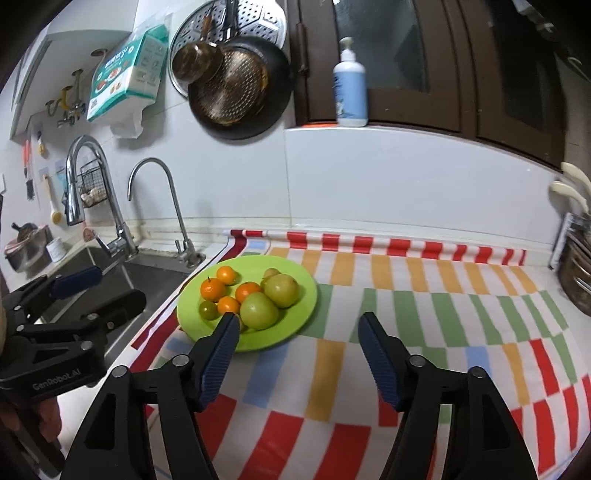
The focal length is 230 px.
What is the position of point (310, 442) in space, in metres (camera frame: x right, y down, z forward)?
(0.011, 0.181, 0.163)

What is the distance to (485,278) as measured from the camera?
34.0 centimetres

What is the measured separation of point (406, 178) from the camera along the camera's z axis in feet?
1.237

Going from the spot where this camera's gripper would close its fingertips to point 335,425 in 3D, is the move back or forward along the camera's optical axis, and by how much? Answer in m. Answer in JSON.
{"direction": "forward", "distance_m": 0.049}

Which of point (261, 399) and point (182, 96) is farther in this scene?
point (182, 96)

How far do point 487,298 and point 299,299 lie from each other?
337 mm

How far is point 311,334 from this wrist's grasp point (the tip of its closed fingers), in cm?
17.4

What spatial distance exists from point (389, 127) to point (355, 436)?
48.4 centimetres

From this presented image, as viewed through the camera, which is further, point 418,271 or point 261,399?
point 418,271

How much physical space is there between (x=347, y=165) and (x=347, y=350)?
1.038 ft

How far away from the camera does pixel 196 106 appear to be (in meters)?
0.349

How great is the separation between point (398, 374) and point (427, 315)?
279mm

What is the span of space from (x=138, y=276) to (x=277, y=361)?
0.441 metres

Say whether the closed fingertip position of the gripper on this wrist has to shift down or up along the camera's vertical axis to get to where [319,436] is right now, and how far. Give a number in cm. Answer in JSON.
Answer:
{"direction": "down", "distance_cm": 14.1}

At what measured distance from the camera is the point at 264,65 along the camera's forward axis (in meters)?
0.284

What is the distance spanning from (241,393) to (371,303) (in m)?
0.223

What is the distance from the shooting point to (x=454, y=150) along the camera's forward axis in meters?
0.320

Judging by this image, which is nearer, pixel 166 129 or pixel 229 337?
pixel 229 337

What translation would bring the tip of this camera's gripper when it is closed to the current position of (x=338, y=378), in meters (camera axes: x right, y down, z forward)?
(0.044, 0.103, 0.098)

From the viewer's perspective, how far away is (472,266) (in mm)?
380

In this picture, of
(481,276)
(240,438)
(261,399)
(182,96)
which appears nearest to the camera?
(240,438)

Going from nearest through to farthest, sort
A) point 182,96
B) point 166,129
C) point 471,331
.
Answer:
point 471,331
point 182,96
point 166,129

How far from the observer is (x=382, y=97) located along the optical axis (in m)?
0.361

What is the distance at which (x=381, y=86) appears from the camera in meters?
0.355

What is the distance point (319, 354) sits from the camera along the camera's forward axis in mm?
259

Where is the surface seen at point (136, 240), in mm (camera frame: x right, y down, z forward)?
(-530, -44, 608)

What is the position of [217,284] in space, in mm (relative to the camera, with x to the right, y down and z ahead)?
(-126, 47, 336)
